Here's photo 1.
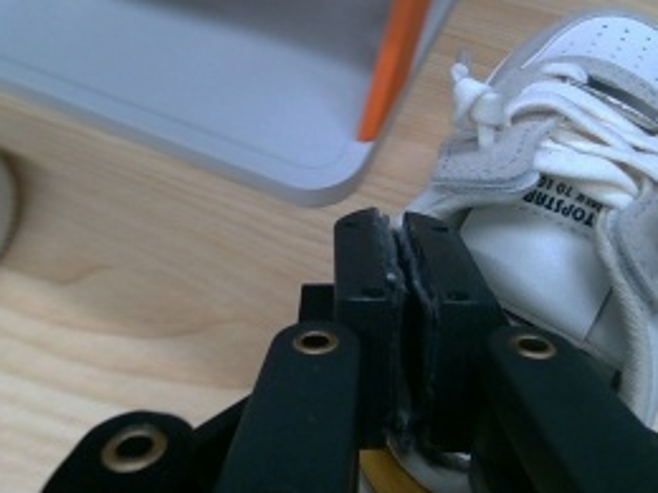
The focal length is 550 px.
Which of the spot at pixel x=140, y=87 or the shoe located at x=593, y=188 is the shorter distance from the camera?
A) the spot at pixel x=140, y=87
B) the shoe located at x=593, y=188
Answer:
B
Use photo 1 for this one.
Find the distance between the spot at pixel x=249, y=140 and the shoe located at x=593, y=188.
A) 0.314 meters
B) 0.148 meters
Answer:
B
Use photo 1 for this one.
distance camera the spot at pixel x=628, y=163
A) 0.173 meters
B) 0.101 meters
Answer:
B
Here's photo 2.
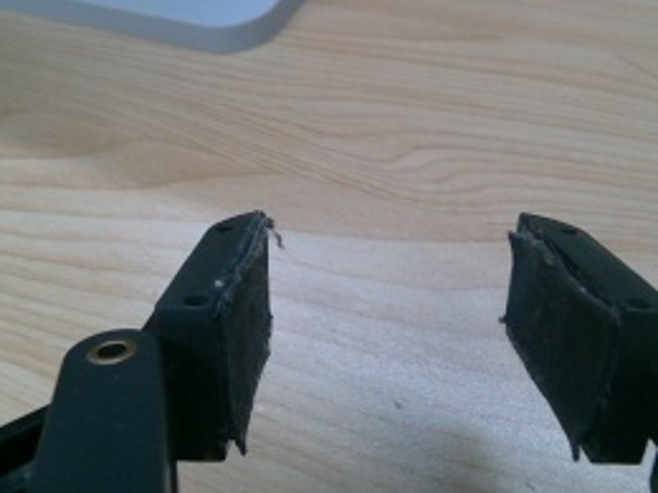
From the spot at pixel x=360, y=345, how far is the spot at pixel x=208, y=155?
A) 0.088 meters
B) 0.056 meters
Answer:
A
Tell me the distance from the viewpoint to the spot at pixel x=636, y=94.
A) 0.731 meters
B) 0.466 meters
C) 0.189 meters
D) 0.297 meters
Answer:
C
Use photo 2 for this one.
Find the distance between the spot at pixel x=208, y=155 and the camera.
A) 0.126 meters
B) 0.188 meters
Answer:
B
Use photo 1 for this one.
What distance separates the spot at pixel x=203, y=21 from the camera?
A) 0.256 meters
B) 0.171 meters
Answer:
A
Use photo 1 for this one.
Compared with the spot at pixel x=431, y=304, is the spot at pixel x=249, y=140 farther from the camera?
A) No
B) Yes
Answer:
B
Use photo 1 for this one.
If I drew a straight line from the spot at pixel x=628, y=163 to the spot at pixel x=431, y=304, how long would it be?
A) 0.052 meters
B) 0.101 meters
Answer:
A
